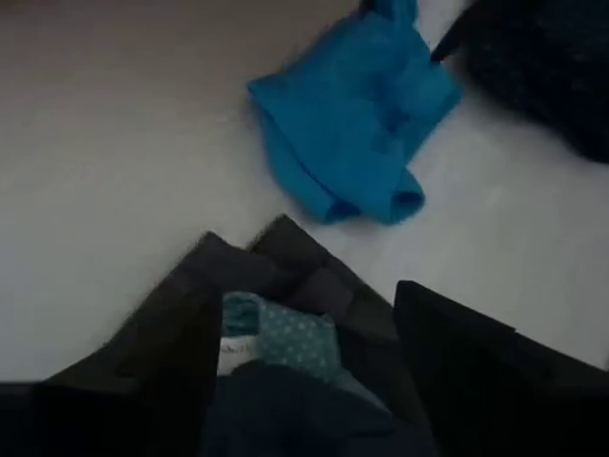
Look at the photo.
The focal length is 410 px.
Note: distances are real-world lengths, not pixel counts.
The distance separating pixel (602, 283) and pixel (577, 262) is roughly 0.033 meters.
The distance separating pixel (343, 92) and pixel (385, 213) is roughly 0.104 meters.
The distance separating pixel (571, 46) and pixel (565, 215) is roughly 0.157 meters.
